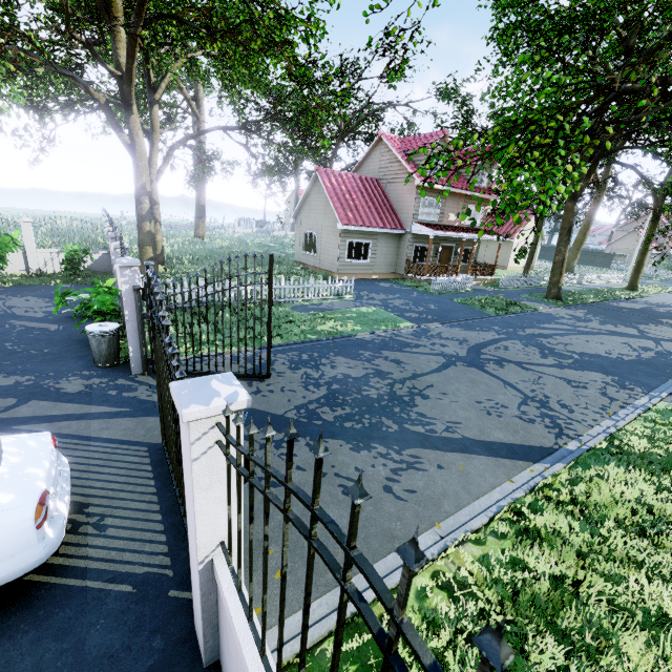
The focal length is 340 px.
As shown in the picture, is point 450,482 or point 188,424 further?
point 450,482

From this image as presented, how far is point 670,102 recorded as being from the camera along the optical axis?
541cm

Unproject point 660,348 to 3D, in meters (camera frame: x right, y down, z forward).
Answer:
(13.11, 0.49, 13.55)

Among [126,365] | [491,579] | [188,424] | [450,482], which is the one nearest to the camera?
[188,424]

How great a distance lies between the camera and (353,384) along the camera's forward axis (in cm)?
813

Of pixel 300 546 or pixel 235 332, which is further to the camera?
pixel 235 332

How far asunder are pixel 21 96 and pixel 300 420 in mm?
11761

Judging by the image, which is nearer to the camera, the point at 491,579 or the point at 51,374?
the point at 491,579

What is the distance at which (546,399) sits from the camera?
27.2 feet

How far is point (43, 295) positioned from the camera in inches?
515

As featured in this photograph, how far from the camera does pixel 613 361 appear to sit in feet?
37.6

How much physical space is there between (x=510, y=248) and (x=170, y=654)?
41250 mm

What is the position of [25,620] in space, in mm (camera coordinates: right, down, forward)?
(-2850, 2609, 3086)

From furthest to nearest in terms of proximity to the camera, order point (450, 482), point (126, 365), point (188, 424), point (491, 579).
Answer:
point (126, 365) > point (450, 482) > point (491, 579) > point (188, 424)

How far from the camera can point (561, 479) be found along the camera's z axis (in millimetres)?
5430

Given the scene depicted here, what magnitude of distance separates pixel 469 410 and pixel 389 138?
2177cm

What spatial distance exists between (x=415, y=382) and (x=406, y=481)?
3.61 m

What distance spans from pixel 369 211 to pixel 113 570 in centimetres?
2138

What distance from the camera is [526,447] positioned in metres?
6.33

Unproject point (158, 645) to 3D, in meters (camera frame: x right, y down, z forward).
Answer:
(-1.58, 2.75, 2.99)

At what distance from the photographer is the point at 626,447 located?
654 centimetres

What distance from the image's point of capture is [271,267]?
706 cm

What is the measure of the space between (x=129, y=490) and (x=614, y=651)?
18.4 feet
